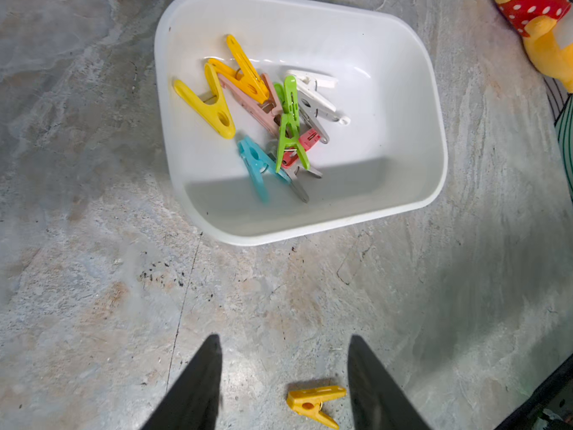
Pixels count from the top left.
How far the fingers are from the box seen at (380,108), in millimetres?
I estimate 288 millimetres.
